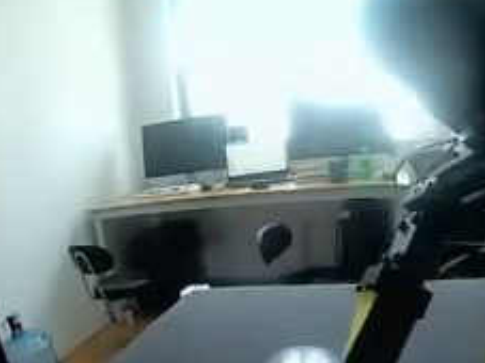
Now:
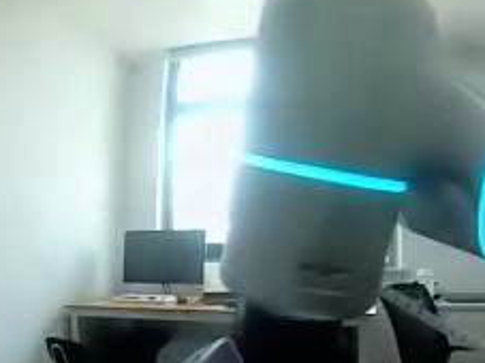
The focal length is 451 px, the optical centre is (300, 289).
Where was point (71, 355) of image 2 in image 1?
[96, 261]
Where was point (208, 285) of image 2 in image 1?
[233, 168]
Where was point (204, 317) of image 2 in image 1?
[230, 201]
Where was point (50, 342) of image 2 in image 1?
[73, 251]
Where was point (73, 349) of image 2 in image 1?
[99, 253]
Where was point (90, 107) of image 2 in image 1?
[88, 10]
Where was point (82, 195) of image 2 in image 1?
[91, 97]
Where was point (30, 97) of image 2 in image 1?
[21, 12]
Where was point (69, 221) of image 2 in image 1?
[80, 125]
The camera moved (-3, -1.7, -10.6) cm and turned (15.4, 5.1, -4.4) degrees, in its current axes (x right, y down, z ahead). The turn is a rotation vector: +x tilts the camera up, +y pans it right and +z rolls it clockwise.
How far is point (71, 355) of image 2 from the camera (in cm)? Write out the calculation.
Same point in image 1: (96, 261)
Lens distortion: too large to triangulate
Estimated depth ≈ 176.5 cm
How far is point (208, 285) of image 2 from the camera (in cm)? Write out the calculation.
Same point in image 1: (233, 168)
Lens distortion: small
Corrected for the turn = (233, 168) rotated by (-15.4, -5.1, 4.4) degrees = (199, 285)
Parallax in x = 199 - 208 = -9 px, too small to triangulate
Estimated depth ≈ 260.7 cm
